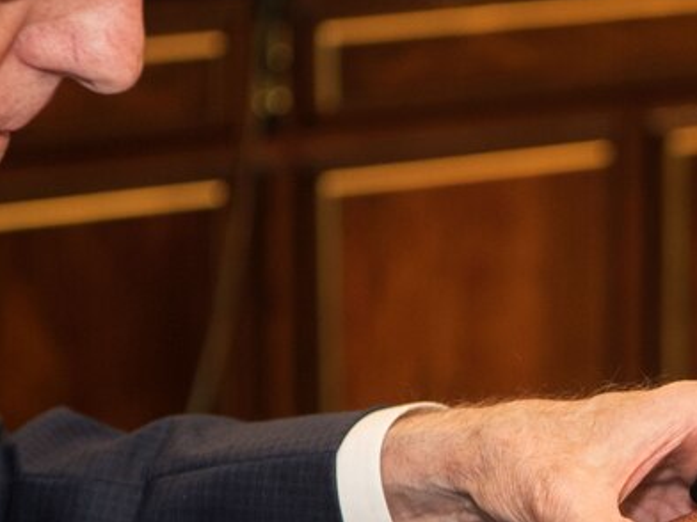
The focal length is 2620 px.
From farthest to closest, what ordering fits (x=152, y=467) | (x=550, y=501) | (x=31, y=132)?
(x=31, y=132)
(x=152, y=467)
(x=550, y=501)

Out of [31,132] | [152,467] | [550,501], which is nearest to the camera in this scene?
[550,501]

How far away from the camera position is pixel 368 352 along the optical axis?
128 inches

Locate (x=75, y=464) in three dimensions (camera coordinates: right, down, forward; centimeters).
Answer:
(-18, 13, 174)

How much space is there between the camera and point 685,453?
150cm

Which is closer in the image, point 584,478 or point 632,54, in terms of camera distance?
point 584,478

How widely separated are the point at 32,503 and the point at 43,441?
7 cm

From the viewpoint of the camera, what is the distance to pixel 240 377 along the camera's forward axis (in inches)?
126

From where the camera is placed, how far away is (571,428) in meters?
1.48

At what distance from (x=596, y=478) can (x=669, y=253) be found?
192 centimetres

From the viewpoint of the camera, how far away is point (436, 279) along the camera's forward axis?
324cm

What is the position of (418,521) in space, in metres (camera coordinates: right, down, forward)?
(0.04, 0.16, 1.61)

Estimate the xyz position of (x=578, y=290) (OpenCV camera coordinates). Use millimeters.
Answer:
(292, 37, 3315)

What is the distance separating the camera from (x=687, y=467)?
151 cm

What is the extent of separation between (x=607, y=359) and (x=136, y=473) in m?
1.68

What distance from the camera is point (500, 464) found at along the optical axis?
1494mm

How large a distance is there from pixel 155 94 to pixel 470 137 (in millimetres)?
402

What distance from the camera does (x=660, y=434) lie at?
1.47 meters

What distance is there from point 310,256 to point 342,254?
0.04m

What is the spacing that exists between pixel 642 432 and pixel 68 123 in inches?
64.4

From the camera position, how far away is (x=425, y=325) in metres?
3.26
